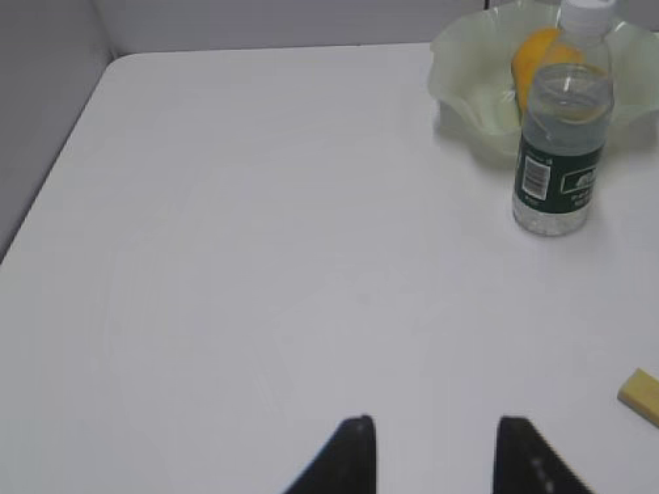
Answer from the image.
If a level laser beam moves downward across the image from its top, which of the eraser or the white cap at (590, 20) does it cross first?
The white cap
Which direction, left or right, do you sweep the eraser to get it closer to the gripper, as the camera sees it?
Left
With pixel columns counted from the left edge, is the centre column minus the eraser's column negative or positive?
Negative
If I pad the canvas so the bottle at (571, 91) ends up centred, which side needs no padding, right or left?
Left
